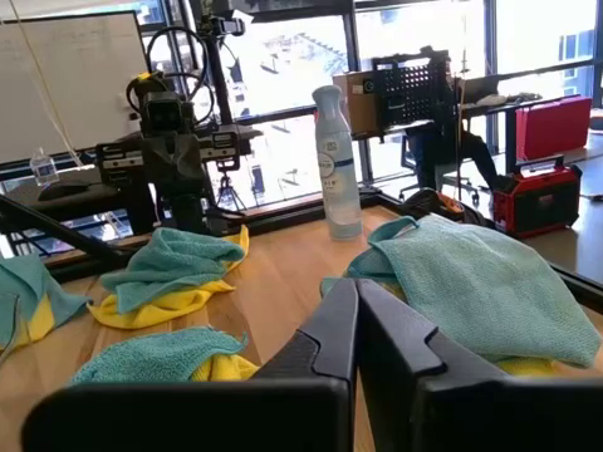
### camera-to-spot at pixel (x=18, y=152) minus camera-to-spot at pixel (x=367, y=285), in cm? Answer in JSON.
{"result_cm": 239}

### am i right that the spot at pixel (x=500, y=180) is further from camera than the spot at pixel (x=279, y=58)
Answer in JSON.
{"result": false}

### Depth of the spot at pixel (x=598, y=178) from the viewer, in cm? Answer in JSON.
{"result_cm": 346}

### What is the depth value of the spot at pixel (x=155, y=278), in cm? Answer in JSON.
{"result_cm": 55}

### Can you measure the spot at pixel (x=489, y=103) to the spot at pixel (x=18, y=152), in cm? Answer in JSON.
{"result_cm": 325}

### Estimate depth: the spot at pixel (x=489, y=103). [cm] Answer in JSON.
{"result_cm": 310}

